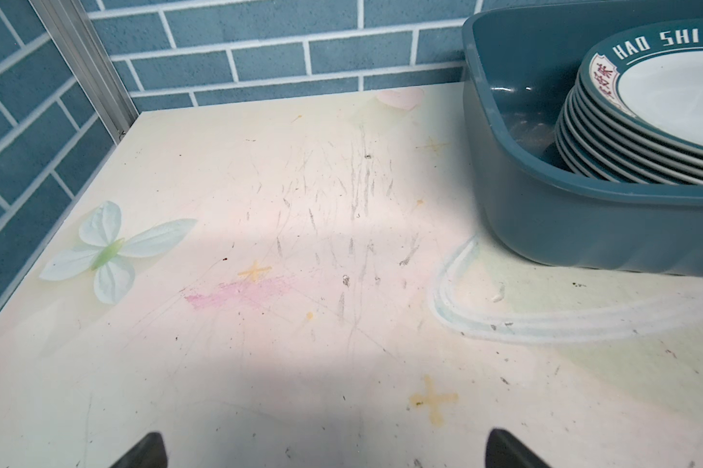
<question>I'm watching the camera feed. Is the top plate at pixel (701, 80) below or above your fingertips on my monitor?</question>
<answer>The top plate at pixel (701, 80) appears above the fingertips in the image.</answer>
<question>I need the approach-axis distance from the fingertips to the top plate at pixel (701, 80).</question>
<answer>Close to 18.2 cm.</answer>
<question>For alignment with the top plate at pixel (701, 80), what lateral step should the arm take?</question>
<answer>Just about 25.8 cm to the right.</answer>
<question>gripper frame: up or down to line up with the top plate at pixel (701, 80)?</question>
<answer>You'd move up.</answer>
